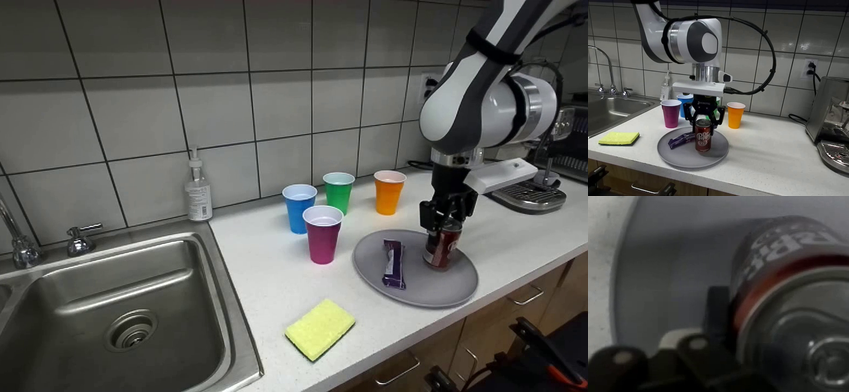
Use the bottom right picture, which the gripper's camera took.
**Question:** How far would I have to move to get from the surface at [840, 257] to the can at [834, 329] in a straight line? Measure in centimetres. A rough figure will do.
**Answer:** 2 centimetres.

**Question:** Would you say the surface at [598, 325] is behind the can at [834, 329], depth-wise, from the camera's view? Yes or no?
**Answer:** Yes.

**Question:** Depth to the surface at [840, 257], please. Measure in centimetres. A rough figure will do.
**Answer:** 14 centimetres.

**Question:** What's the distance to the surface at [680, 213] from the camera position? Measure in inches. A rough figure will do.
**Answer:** 9 inches.

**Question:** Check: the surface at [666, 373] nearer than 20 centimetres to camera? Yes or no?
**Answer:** Yes.

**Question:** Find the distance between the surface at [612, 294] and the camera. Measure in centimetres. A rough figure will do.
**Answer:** 24 centimetres.

